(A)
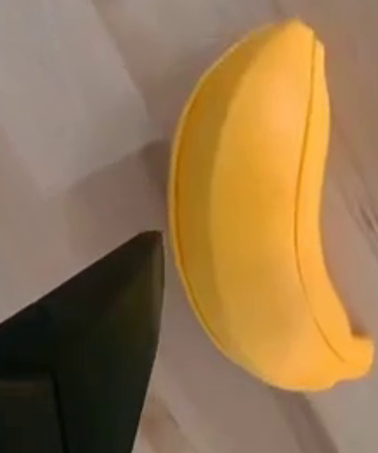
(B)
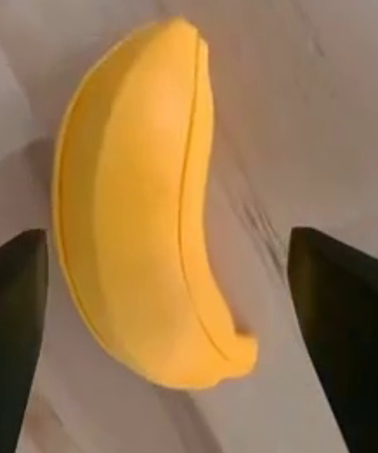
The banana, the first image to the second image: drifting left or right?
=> left
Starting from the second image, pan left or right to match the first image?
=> left
